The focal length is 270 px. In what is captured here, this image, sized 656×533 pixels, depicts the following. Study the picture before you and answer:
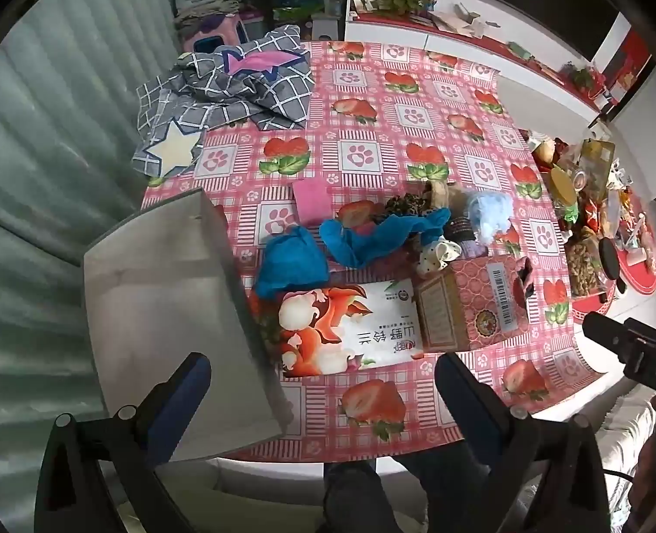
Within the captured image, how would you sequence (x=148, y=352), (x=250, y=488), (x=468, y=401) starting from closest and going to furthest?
1. (x=468, y=401)
2. (x=148, y=352)
3. (x=250, y=488)

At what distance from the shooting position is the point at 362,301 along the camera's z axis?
0.910ft

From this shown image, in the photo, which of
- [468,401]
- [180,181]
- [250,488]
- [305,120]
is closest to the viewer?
[468,401]

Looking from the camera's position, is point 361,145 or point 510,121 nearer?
point 361,145

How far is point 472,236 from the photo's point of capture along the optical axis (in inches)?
12.85

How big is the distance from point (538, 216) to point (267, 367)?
546 millimetres

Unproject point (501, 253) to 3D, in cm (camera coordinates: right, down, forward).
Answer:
(28.8, -2.5, 37.4)

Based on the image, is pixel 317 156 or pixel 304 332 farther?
pixel 317 156

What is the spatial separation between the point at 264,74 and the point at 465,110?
0.441 m

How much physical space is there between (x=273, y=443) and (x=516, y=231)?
1.667ft

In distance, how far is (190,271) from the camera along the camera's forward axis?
33.8cm

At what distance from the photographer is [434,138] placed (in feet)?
1.446

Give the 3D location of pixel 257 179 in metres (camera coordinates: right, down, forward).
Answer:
(-0.109, -0.137, 0.393)

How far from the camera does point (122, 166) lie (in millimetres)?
727

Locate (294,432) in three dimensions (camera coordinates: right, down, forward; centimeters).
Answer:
(-4.1, 20.5, 28.3)

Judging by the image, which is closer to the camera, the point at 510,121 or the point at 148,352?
the point at 148,352

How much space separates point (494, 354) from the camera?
32.5 centimetres

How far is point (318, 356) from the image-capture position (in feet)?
0.846

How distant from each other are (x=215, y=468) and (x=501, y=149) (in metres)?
1.254

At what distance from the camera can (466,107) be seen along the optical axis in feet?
1.583

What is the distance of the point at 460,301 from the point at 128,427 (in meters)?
0.224

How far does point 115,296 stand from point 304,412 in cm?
31.7

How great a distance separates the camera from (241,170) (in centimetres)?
39.7
